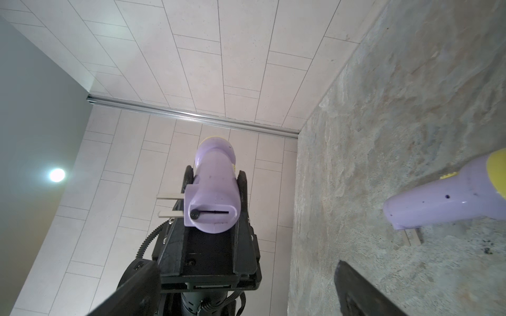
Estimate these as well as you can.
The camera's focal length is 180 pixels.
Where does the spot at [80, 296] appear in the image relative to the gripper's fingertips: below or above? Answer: below
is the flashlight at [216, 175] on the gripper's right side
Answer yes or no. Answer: no
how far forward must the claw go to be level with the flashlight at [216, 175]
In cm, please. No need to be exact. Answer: 6 centimeters
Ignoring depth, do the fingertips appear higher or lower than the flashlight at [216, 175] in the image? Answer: lower
